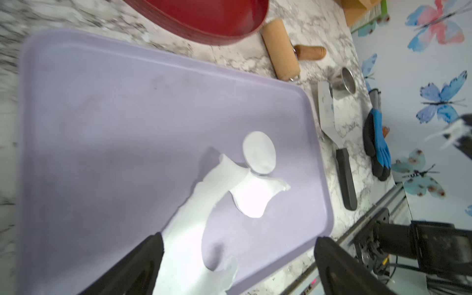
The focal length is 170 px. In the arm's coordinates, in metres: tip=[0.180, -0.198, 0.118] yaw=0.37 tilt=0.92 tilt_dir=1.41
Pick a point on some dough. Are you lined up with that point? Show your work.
Dough: at (183, 242)
Spot straight below the gripper: (185, 224)
Gap right in the image ≈ 0.000 m
Gap up in the image ≈ -0.017 m
Image right, in the arm's axes = (cos(yaw), sin(yaw)) = (cos(0.37), sin(0.37)) = (0.932, 0.362)
Image up, in the arm's axes = (-sin(yaw), cos(yaw)) = (-0.362, 0.932)
Move = gap right × image right + gap up × image up = 0.000 × (0.932, 0.362) + (-0.017) × (-0.362, 0.932) = (0.006, -0.016) m
New position = tip + move = (0.180, -0.198) + (0.006, -0.016) = (0.186, -0.214) m
Length of the move = √(0.006² + (-0.016)²) = 0.017 m
Lined up (within 0.02 m)? 0.017 < 0.02, so yes
